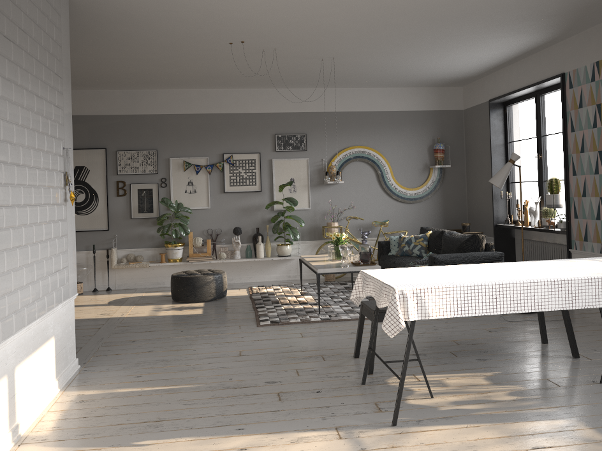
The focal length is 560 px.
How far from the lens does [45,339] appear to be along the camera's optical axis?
383 centimetres

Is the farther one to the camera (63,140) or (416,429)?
(63,140)

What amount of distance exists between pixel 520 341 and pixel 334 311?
205 centimetres

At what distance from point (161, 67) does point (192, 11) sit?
2.26 metres

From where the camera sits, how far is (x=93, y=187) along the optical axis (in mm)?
8391

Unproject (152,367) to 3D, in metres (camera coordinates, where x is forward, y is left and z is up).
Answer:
(4.55, 1.18, -1.12)

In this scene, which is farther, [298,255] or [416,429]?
[298,255]

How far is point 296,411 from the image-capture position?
139 inches

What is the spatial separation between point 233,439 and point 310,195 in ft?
19.4

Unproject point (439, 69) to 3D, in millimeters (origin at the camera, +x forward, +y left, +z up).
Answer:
(7725, -1921, 2167)

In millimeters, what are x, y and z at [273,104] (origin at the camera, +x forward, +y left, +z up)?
(8710, 424, 1887)

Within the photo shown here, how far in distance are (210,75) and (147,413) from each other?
516 cm

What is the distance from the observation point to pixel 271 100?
8.70 meters

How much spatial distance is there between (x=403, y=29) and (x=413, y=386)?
362 centimetres

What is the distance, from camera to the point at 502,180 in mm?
5995

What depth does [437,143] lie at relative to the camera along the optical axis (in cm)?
895

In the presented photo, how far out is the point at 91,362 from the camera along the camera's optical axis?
4734 mm

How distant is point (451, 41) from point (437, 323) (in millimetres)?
3119

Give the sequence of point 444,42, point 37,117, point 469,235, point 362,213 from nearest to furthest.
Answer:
point 37,117
point 444,42
point 469,235
point 362,213

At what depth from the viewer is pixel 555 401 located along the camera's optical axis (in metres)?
3.55

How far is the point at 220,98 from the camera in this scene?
28.2ft

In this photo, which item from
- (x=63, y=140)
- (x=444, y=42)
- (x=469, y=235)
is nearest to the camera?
(x=63, y=140)

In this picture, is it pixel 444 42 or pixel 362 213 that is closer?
pixel 444 42
